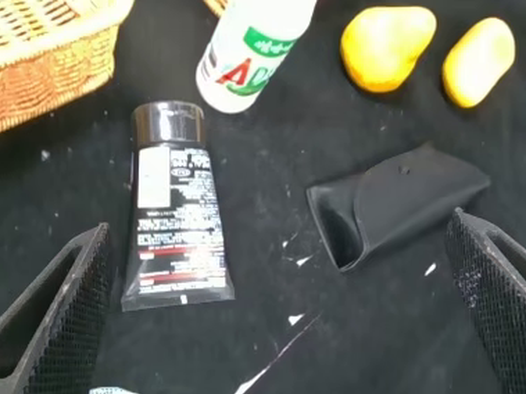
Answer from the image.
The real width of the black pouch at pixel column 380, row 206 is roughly 0.064 meters.
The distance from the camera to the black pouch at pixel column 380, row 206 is 0.353 meters.
